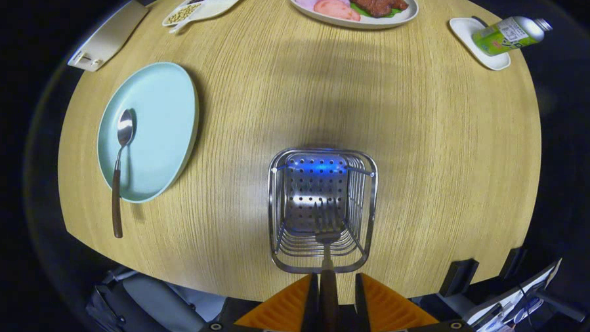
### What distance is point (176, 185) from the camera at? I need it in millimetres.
262

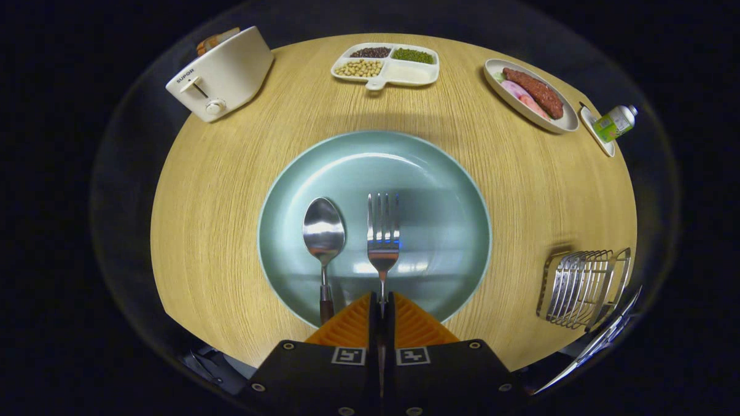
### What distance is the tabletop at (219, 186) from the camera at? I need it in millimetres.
216

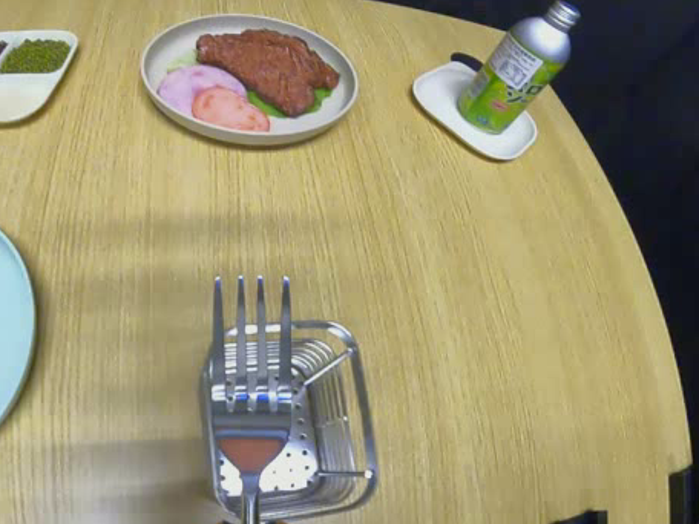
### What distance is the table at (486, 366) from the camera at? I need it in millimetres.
385

